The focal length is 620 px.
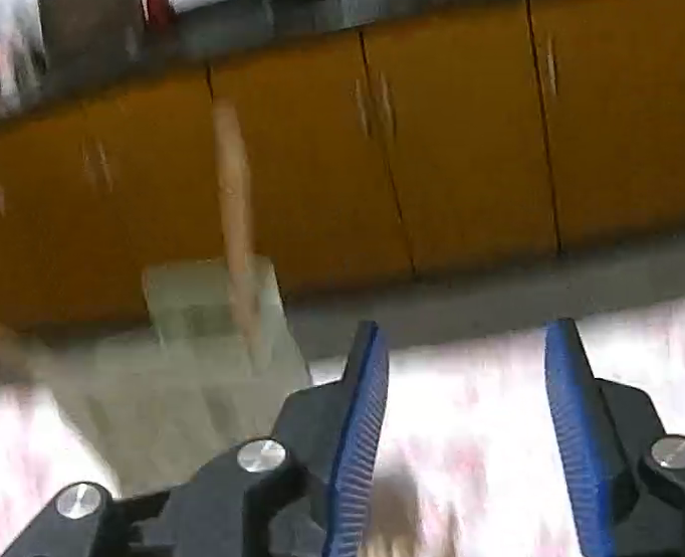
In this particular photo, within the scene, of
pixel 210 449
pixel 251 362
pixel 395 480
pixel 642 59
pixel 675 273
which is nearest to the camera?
pixel 251 362

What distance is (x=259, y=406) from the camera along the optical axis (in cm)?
27.8

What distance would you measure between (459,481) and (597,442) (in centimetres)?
28.2

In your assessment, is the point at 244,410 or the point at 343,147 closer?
the point at 244,410

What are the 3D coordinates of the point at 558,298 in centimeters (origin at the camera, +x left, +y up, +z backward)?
(-53.1, -5.6, -146.5)

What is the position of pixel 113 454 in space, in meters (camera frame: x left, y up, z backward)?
(0.129, -0.099, -0.317)

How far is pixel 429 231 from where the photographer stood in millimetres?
1540

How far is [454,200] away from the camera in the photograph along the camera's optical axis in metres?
1.485

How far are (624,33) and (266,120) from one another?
0.860 m

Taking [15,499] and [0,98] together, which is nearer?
[15,499]

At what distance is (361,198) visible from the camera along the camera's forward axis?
4.958 ft

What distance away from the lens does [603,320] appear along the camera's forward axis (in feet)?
4.406

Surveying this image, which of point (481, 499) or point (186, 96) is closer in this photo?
point (481, 499)

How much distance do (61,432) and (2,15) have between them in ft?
6.477

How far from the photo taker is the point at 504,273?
162.8 cm

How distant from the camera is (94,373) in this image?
27.5 centimetres

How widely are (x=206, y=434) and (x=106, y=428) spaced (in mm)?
57

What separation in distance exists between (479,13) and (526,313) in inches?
28.25

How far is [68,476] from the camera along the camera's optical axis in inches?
16.85

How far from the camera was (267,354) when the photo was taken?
26.7 cm

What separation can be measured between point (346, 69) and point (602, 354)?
109.5 cm

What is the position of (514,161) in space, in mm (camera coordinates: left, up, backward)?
(-407, 277, -1408)

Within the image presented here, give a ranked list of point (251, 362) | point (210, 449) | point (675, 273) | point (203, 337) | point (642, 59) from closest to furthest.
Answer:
point (251, 362)
point (210, 449)
point (203, 337)
point (642, 59)
point (675, 273)
